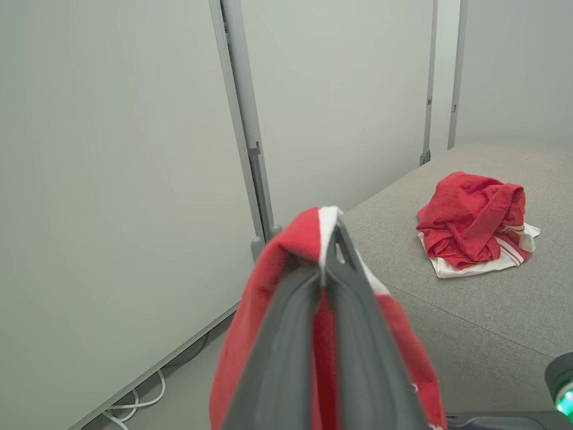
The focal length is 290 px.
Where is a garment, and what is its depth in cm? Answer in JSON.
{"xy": [477, 236], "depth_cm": 45.5}
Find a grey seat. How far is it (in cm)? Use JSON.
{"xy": [498, 320], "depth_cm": 38.7}
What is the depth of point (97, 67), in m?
0.477
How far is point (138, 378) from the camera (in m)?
0.643
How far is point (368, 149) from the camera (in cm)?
118.5
